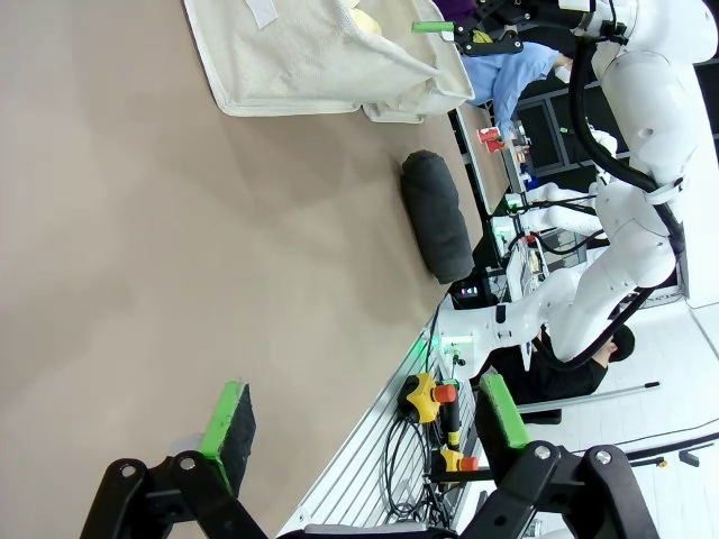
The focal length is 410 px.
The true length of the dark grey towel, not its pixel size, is 20.9 centimeters.
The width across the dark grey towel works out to 7.6 centimeters.
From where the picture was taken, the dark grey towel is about 60.3 centimeters away.
